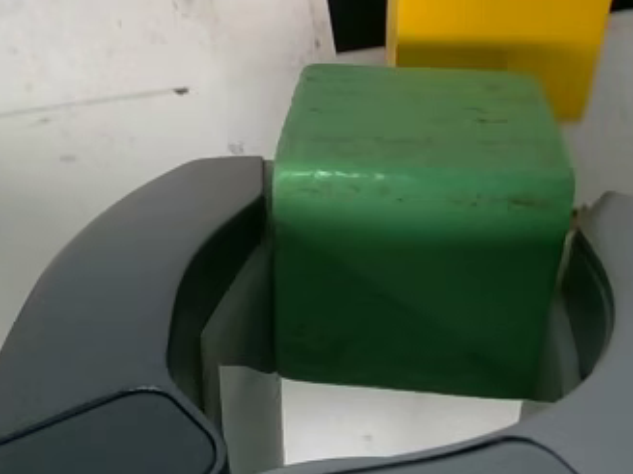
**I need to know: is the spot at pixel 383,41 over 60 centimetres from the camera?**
nope

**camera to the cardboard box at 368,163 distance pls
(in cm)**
cardboard box not visible

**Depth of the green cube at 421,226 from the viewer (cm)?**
10.0 centimetres

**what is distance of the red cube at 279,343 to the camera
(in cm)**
not in this picture

